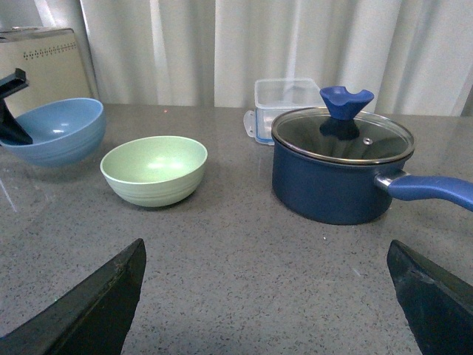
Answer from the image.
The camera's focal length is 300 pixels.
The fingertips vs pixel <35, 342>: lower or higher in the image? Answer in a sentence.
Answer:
The fingertips are higher in the image.
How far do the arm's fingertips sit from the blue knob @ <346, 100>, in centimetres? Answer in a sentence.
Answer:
The gap from the gripper tips to the blue knob @ <346, 100> is around 29.7 cm.
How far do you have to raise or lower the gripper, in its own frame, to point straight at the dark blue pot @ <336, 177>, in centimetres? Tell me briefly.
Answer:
Go 8.7 cm down.
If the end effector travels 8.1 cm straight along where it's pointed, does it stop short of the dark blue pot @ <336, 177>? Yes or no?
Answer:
yes
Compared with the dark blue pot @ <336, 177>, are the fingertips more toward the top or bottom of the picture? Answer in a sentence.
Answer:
The fingertips are nearer the bottom of the picture than the dark blue pot @ <336, 177>.
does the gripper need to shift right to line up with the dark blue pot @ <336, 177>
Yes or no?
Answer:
yes
